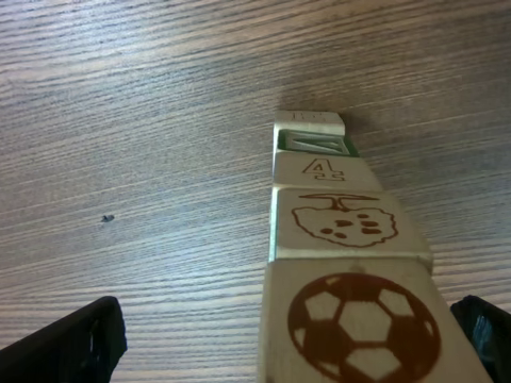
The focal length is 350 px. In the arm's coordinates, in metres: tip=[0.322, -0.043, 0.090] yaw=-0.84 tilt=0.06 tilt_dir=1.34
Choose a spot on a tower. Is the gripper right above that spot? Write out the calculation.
Tower: pixel (326, 213)
Going straight down, the gripper lands at: (297, 180)
Error right in the picture ≈ 0.008 m
Error up in the picture ≈ 0.034 m, ignoring height (the point only appears below the landing spot because of the viewpoint)
Picture right, in the arm's axes = (cos(yaw), sin(yaw)) = (cos(-0.84), sin(-0.84)) = (0.667, -0.745)
Picture up, in the arm's axes = (-sin(yaw), cos(yaw)) = (0.745, 0.667)
Move = error right × picture right + error up × picture up = 0.008 × (0.667, -0.745) + 0.034 × (0.745, 0.667) = (0.031, 0.017) m
Target = tip + move = (0.322, -0.043) + (0.031, 0.017) = (0.353, -0.026) m
Length of the move = √(0.031² + 0.017²) = 0.035 m
Lined up (within 0.02 m)? 0.035 ≥ 0.02, so no
